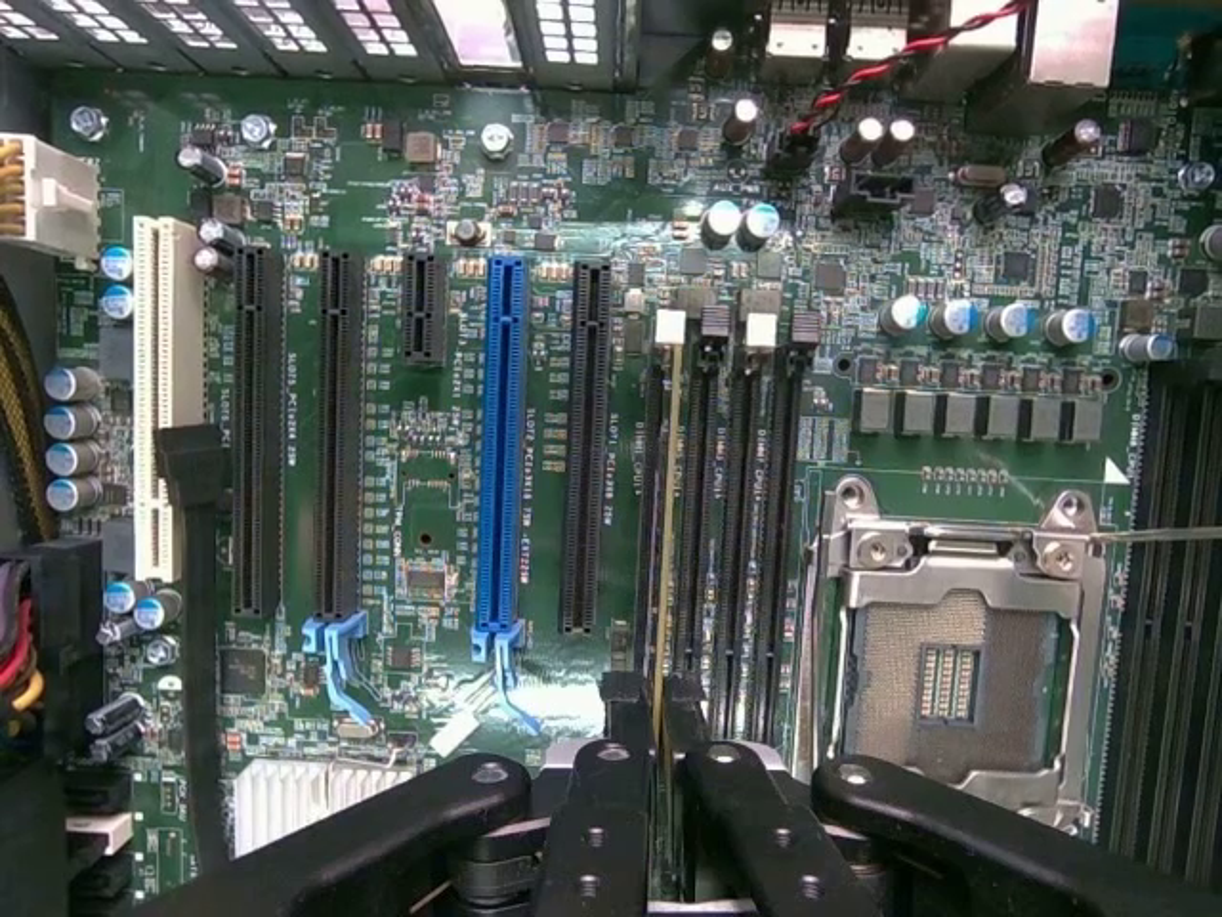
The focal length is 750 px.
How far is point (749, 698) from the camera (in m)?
0.193
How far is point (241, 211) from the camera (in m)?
0.184
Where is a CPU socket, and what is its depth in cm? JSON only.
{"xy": [949, 667], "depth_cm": 19.1}
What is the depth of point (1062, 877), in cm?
7.9
